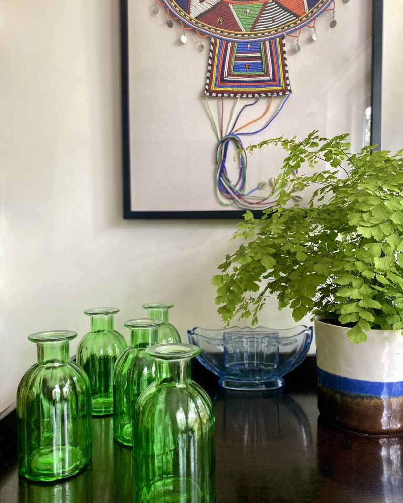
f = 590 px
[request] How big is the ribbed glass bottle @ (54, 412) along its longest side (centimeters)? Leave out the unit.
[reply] 15.5
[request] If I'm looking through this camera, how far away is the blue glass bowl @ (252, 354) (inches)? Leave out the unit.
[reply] 32.6
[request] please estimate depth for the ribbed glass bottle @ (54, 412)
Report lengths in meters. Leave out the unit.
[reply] 0.611
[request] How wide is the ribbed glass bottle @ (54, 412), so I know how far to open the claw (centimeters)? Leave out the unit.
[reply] 7.7
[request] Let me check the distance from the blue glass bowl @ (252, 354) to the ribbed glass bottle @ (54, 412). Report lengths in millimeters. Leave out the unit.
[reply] 311
